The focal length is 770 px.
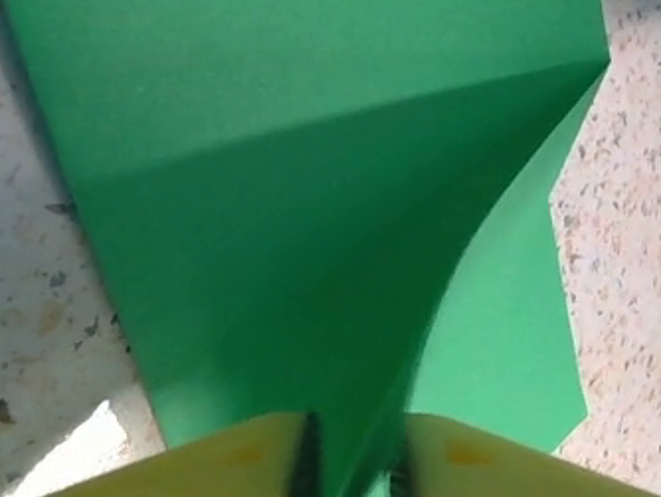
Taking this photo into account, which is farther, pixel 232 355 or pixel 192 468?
pixel 232 355

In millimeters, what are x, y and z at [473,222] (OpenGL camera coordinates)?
(25, 5, -134)

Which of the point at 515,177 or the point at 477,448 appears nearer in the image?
the point at 477,448

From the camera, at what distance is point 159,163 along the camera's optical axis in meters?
0.102

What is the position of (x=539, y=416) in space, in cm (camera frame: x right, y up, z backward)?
(4.7, -3.7, -17.5)

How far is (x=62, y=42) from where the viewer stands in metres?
0.092

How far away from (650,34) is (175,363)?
0.466 feet

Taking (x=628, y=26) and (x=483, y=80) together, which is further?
(x=628, y=26)

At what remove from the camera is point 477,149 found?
0.141 meters

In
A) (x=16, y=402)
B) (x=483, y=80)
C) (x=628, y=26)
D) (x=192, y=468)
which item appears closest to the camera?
(x=192, y=468)

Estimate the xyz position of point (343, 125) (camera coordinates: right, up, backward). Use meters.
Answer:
(0.002, 0.019, -0.120)

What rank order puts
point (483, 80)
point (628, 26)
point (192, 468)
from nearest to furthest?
point (192, 468) → point (483, 80) → point (628, 26)

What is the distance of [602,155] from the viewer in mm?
177

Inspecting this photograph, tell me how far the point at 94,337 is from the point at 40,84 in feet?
0.110

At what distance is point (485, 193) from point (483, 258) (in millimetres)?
17

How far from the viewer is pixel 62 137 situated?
0.094 metres

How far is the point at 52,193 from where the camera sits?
96 millimetres

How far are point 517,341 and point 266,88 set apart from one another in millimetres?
85

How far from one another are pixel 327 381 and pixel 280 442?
0.031 meters

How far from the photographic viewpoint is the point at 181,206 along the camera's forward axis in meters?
0.105

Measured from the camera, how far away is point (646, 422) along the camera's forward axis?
211 millimetres

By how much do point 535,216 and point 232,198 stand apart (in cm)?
7.7

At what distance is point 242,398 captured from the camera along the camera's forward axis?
117mm
